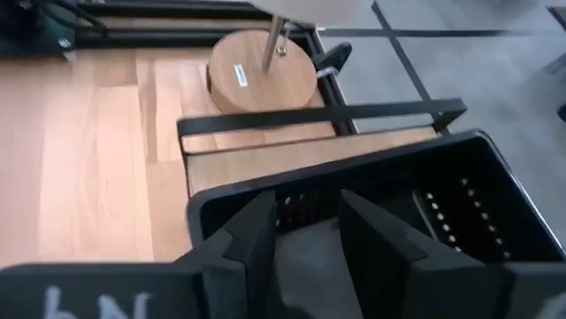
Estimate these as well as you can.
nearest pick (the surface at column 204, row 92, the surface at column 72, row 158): the surface at column 72, row 158
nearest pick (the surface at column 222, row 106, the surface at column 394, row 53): the surface at column 222, row 106
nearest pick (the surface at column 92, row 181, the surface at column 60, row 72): the surface at column 92, row 181
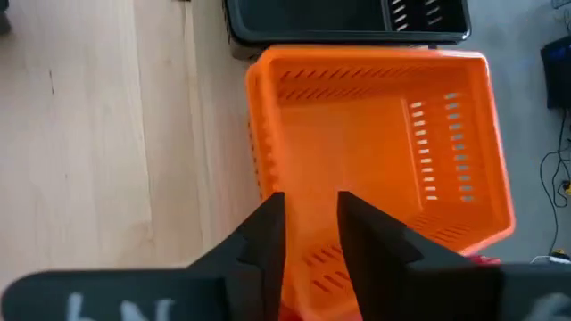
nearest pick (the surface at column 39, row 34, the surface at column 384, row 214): the surface at column 384, row 214
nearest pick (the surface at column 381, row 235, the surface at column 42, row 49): the surface at column 381, row 235
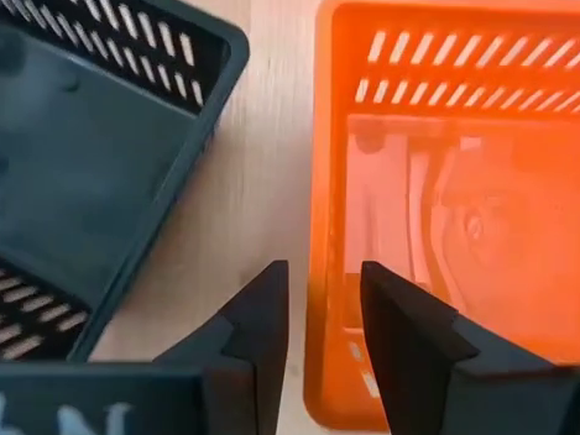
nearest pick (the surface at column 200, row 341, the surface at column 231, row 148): the surface at column 200, row 341
